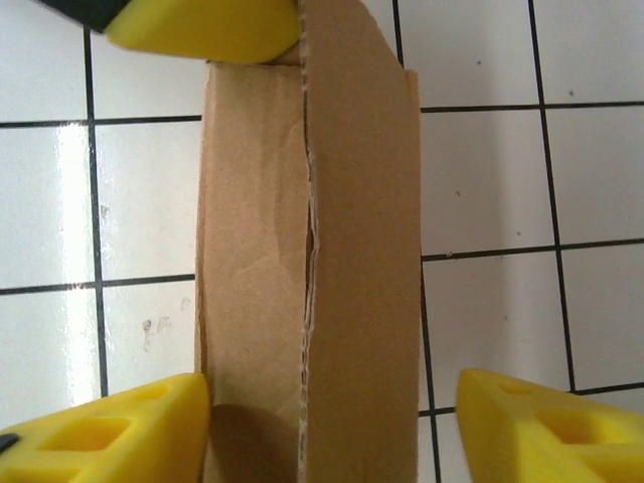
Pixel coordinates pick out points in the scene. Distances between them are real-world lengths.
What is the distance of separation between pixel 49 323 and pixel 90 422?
0.203 meters

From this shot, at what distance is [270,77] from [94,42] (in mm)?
221

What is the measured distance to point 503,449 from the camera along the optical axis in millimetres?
70

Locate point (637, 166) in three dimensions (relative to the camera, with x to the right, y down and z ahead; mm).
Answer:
(227, -57, 283)

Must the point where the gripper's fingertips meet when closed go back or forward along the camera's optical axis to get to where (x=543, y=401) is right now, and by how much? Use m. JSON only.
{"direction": "back", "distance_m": 0.021}

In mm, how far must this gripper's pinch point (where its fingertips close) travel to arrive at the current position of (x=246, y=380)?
20

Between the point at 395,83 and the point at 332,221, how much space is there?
0.136 ft

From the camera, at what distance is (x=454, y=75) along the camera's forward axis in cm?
27.1

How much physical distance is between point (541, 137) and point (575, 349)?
14.8 centimetres

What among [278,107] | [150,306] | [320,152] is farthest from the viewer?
[150,306]

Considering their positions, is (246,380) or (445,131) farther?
(445,131)

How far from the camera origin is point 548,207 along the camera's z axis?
27.4 centimetres

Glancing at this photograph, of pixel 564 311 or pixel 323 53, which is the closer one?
pixel 323 53

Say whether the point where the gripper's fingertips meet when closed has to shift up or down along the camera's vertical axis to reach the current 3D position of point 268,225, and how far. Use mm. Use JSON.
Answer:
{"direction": "up", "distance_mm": 39}

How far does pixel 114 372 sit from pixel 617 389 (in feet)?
1.085

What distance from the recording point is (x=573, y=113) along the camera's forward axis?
0.280m

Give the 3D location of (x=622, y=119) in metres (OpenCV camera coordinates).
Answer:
(0.217, -0.091, 0.284)

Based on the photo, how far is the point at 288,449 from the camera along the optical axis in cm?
9.3

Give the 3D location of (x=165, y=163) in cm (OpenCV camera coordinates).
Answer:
(-9.7, -5.1, 24.6)

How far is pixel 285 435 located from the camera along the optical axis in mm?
92

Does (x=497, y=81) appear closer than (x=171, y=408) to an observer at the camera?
No

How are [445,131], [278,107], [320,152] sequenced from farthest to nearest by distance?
[445,131] > [278,107] > [320,152]

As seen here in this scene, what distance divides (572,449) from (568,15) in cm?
33.1

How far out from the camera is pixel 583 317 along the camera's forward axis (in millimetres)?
272

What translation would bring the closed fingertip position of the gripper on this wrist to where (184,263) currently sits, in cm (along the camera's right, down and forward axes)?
(-8.6, -2.4, 15.1)

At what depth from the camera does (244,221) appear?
0.311ft

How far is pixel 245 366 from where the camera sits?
9.4 centimetres
